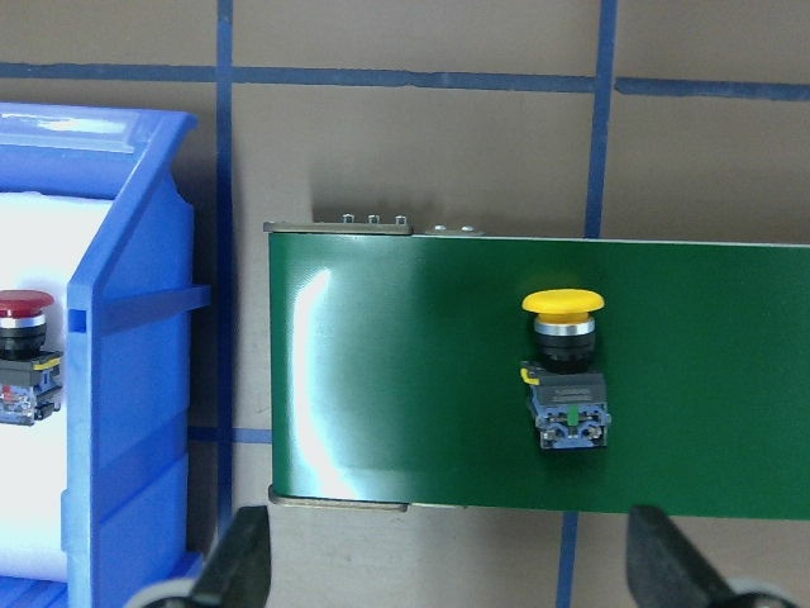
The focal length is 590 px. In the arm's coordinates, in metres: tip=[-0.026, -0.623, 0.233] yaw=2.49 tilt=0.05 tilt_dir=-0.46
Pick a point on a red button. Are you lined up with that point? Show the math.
Red button: pixel (18, 303)
Spot straight below the gripper: (444, 378)
Gap right in the image ≈ -0.250 m
Gap up in the image ≈ 0.039 m
Image right, in the arm's axes = (cos(yaw), sin(yaw)) = (cos(2.49), sin(2.49)) = (-0.795, 0.606)
Image up, in the arm's axes = (-sin(yaw), cos(yaw)) = (-0.606, -0.795)
Move = gap right × image right + gap up × image up = -0.250 × (-0.795, 0.606) + 0.039 × (-0.606, -0.795) = (0.175, -0.183) m
New position = tip + move = (-0.026, -0.623) + (0.175, -0.183) = (0.149, -0.806) m
Length of the move = √(0.175² + (-0.183)²) = 0.253 m
Lined up (within 0.02 m)? 0.253 ≥ 0.02, so no
